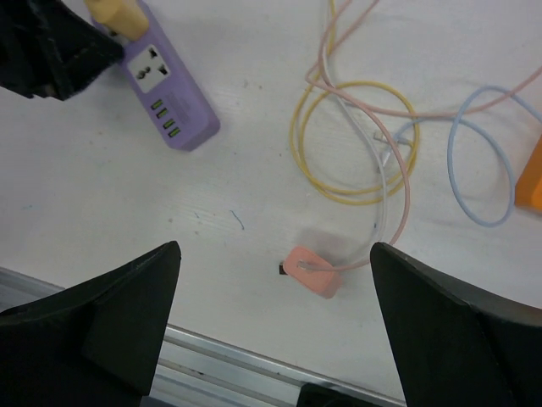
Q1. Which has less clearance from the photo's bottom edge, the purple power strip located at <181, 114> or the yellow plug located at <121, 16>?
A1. The purple power strip

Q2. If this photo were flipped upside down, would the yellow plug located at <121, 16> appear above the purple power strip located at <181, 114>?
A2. No

